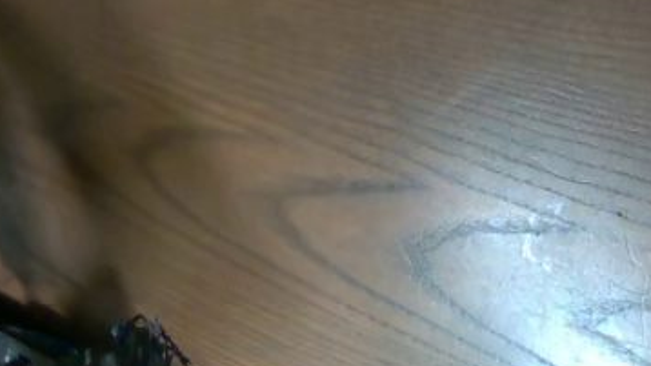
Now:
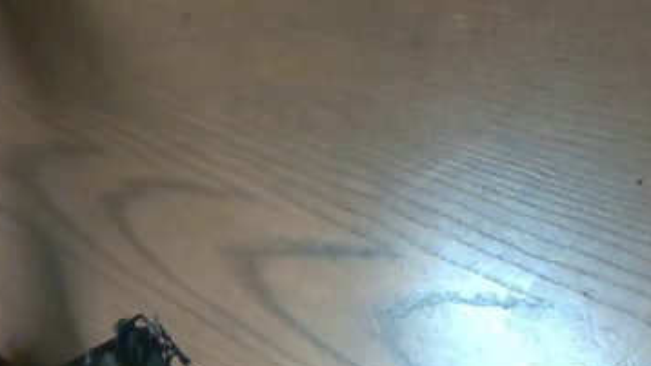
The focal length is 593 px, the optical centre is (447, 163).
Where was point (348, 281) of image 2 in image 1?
[376, 217]
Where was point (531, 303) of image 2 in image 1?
[564, 227]
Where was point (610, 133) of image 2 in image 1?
[639, 43]
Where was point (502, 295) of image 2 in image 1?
[533, 221]
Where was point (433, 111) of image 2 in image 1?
[451, 35]
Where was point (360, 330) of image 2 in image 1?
[392, 265]
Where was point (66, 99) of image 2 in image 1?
[83, 54]
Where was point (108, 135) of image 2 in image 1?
[127, 87]
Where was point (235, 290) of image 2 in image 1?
[265, 233]
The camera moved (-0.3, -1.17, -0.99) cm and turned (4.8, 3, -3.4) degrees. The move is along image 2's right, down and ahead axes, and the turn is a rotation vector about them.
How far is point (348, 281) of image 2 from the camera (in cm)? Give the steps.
Same point in image 1: (376, 217)
Lens distortion: small
With the camera's turn undone = (376, 217) rotated by (-4.8, -3, 3.4) degrees = (339, 263)
Parallax in y = 263 - 281 = -18 px
Pixels from centre = 263 - 163 = 100 px
Depth = (focal length * move down - pixels from centre * move ahead) / parallax = (593 * (-1.17) - 100 * (-0.99)) / (-18) = (-693.81 - (-99)) / (-18) = -594.81 / (-18) = 33.0 cm
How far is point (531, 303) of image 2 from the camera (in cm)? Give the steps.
Same point in image 1: (564, 227)
Lens distortion: small
With the camera's turn undone = (564, 227) rotated by (-4.8, -3, 3.4) degrees = (528, 283)
Parallax in y = 283 - 303 = -20 px
Pixels from centre = 283 - 163 = 120 px
Depth = (focal length * move down - pixels from centre * move ahead) / parallax = (593 * (-1.17) - 120 * (-0.99)) / (-20) = (-693.81 - (-118.8)) / (-20) = -575.01 / (-20) = 28.8 cm
